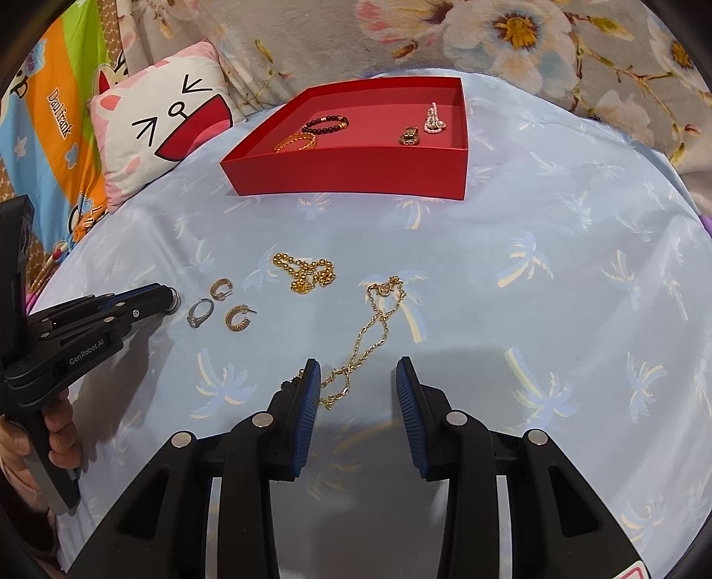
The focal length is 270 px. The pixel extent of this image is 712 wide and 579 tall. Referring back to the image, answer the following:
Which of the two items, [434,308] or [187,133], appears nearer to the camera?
[434,308]

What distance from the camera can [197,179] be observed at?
0.355 metres

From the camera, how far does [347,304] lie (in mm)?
161

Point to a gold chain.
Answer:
(373, 330)

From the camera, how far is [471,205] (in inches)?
7.94

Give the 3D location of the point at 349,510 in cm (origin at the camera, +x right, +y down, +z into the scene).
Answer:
(-0.4, 9.0, 9.3)

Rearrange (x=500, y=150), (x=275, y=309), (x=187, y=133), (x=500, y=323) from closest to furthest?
(x=500, y=323) < (x=275, y=309) < (x=500, y=150) < (x=187, y=133)

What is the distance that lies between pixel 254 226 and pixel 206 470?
0.210m

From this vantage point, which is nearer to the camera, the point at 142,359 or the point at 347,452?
the point at 347,452

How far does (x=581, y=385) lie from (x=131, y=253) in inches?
17.37

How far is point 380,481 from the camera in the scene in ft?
0.326

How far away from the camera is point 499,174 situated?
0.223 meters

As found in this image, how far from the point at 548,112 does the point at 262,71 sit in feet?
1.859

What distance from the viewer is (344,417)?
4.74 inches

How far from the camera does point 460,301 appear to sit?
0.493 ft

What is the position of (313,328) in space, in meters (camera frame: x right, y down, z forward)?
(-0.025, 0.016, 0.154)

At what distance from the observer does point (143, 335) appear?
170 millimetres

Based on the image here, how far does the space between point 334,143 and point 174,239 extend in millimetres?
221
